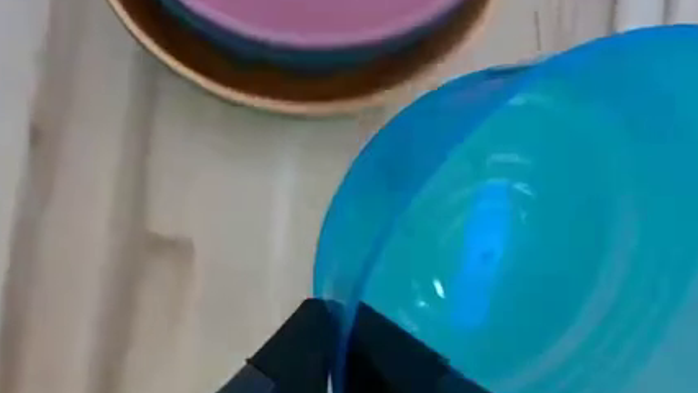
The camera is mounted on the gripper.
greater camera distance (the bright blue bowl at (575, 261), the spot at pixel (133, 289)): the spot at pixel (133, 289)
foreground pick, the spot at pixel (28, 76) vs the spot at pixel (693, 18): the spot at pixel (28, 76)
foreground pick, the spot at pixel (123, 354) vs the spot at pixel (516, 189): the spot at pixel (516, 189)
